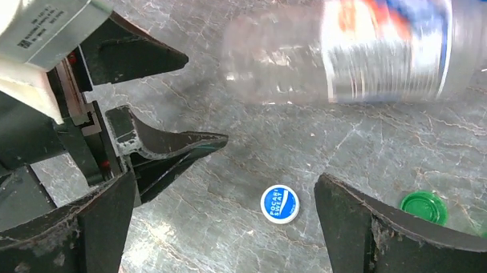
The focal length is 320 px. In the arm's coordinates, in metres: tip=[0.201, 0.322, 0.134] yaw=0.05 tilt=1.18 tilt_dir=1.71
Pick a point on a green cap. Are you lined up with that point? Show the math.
Green cap: pixel (421, 204)
Spot straight below the gripper: (256, 204)
Error right in the image ≈ 0.125 m
Error up in the image ≈ -0.005 m
Image right, in the arm's axes = (cos(yaw), sin(yaw)) = (cos(0.05), sin(0.05)) = (0.999, 0.050)
Image up, in the arm's axes = (-sin(yaw), cos(yaw)) = (-0.050, 0.999)
Move = error right × image right + error up × image up = 0.125 × (0.999, 0.050) + (-0.005) × (-0.050, 0.999) = (0.125, 0.001) m
New position = tip + move = (0.201, 0.322) + (0.125, 0.001) = (0.326, 0.323) m
Distance to move = √(0.125² + 0.001²) = 0.125 m
Lined up (within 0.02 m)? 0.125 ≥ 0.02, so no
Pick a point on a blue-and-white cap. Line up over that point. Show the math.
Blue-and-white cap: pixel (279, 200)
Spot straight below the gripper: (256, 204)
Error right in the image ≈ 0.020 m
Error up in the image ≈ 0.000 m
Image right, in the arm's axes = (cos(yaw), sin(yaw)) = (cos(0.05), sin(0.05)) = (0.999, 0.050)
Image up, in the arm's axes = (-sin(yaw), cos(yaw)) = (-0.050, 0.999)
Move = error right × image right + error up × image up = 0.020 × (0.999, 0.050) + 0.000 × (-0.050, 0.999) = (0.020, 0.001) m
New position = tip + move = (0.201, 0.322) + (0.020, 0.001) = (0.221, 0.323) m
Distance to move = √(0.020² + 0.001²) = 0.02002 m
Lined up already (within 0.02 m)? 0.02002 ≥ 0.02, so no
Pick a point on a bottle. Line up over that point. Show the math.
Bottle: pixel (405, 42)
Spot straight below the gripper: (256, 204)
Error right in the image ≈ 0.105 m
Error up in the image ≈ 0.086 m
Image right, in the arm's axes = (cos(yaw), sin(yaw)) = (cos(0.05), sin(0.05)) = (0.999, 0.050)
Image up, in the arm's axes = (-sin(yaw), cos(yaw)) = (-0.050, 0.999)
Move = error right × image right + error up × image up = 0.105 × (0.999, 0.050) + 0.086 × (-0.050, 0.999) = (0.101, 0.091) m
New position = tip + move = (0.201, 0.322) + (0.101, 0.091) = (0.302, 0.413) m
Distance to move = √(0.101² + 0.091²) = 0.136 m
Lined up already (within 0.02 m)? 0.136 ≥ 0.02, so no
